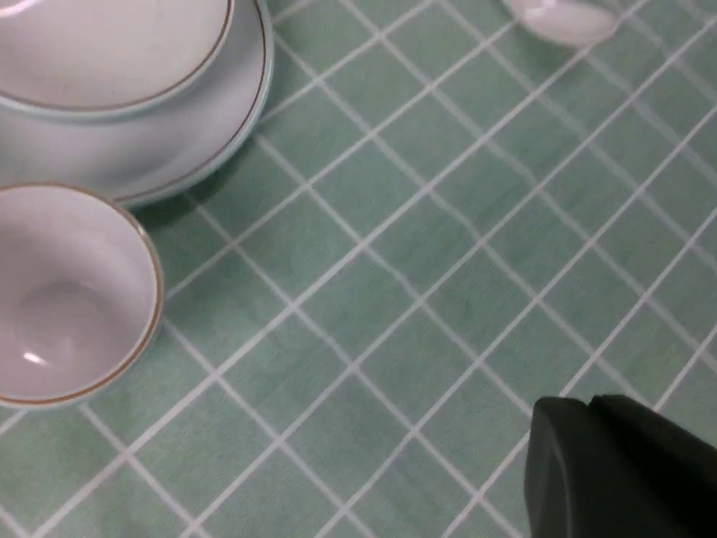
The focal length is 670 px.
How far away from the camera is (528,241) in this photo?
1.149 ft

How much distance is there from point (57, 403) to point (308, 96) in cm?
20.3

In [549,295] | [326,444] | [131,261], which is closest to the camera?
[131,261]

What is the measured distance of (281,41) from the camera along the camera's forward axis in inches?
13.74

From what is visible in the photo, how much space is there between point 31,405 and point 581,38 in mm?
333

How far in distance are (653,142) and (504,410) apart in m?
0.188

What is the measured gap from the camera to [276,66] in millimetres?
343

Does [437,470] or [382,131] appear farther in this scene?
[382,131]

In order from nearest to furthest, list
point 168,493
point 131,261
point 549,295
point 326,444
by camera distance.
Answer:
point 131,261 < point 168,493 < point 326,444 < point 549,295

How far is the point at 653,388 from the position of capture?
13.49 inches

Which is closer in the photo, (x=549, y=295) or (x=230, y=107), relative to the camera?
(x=230, y=107)

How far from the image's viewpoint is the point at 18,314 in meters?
0.268

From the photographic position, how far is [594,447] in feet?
0.324

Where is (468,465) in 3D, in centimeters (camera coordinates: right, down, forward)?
(4.9, 8.8, 30.4)

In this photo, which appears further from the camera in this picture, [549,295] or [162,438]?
[549,295]

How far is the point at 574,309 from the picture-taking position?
34.5cm

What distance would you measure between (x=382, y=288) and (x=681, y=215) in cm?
18.2

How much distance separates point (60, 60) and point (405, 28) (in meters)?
0.180

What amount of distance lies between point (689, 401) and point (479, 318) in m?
0.116

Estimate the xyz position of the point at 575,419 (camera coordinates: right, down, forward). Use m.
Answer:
(0.034, 0.023, 0.107)

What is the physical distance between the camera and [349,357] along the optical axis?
30.4 cm

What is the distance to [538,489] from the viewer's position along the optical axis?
112mm

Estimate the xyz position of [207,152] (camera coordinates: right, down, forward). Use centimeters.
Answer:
(-6.8, -5.2, 29.9)
